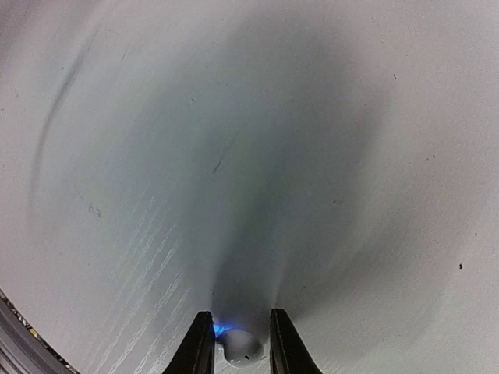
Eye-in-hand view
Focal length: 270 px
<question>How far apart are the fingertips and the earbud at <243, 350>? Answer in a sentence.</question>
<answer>The gap from the gripper tips to the earbud at <243, 350> is around 1.3 cm.</answer>
